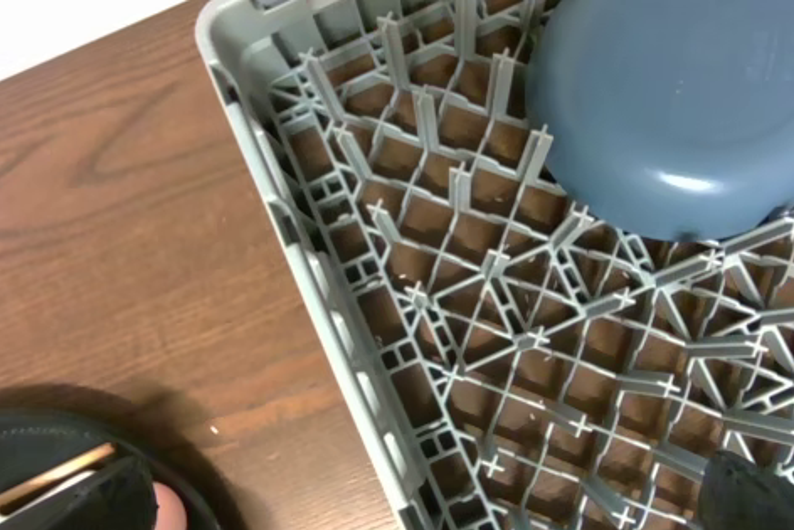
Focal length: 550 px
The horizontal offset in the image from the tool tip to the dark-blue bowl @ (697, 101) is 15.0 cm to the right.
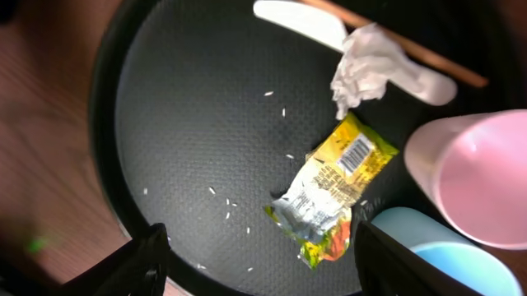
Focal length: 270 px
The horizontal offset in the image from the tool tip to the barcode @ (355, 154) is 7.4 cm to the right.
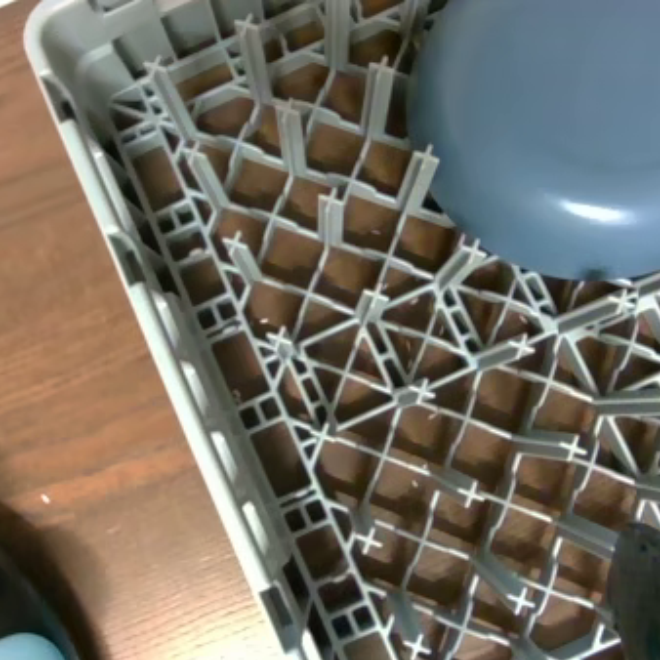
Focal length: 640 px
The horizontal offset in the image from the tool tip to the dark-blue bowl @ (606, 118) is 15.4 cm to the right.
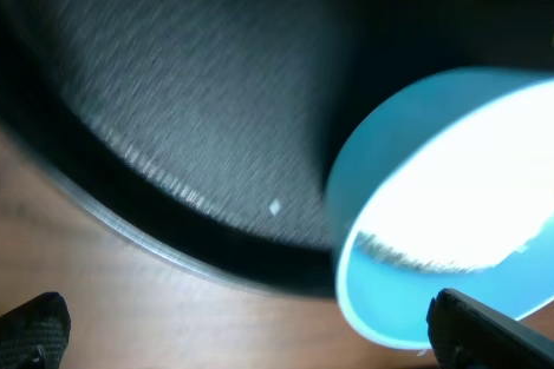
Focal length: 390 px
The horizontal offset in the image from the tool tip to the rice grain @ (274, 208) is 1.2 cm to the right.
